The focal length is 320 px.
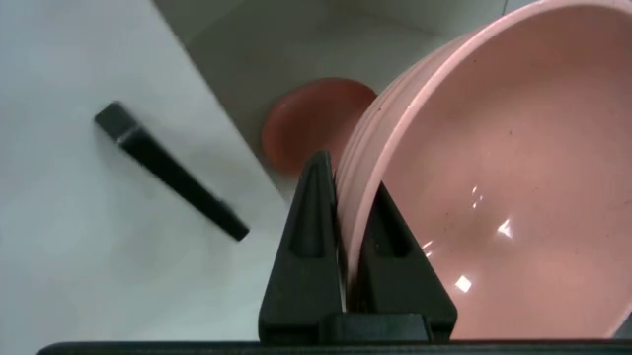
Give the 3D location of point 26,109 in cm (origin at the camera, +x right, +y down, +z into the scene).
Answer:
(-9.8, -2.4, 10.7)

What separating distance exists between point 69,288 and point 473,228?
201 mm

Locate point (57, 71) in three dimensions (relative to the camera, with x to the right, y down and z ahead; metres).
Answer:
(-0.088, -0.038, 0.108)

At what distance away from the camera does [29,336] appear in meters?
0.148

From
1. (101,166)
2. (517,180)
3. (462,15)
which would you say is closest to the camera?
(101,166)

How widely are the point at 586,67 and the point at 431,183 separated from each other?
7.4cm

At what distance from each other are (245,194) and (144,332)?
10.8cm

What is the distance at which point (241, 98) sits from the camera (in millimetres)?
524

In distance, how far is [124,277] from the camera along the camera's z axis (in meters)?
0.172

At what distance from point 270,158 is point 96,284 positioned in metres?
0.279

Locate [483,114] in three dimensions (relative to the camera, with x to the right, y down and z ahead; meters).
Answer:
(0.076, -0.031, 0.147)

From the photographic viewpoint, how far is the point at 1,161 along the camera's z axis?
10.9 centimetres

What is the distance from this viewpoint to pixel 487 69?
126 mm

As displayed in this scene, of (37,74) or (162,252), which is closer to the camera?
(37,74)

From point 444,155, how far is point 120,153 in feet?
0.479

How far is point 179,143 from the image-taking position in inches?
6.13

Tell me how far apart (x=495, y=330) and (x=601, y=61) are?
124mm

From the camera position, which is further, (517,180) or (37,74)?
(517,180)

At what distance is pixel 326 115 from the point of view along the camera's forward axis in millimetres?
439

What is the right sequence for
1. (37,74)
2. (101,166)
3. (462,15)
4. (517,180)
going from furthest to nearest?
(462,15) → (517,180) → (101,166) → (37,74)

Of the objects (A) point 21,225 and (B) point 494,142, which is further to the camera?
(B) point 494,142

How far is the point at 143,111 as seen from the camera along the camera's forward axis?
13.6 cm

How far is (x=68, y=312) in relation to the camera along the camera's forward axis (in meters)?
0.156
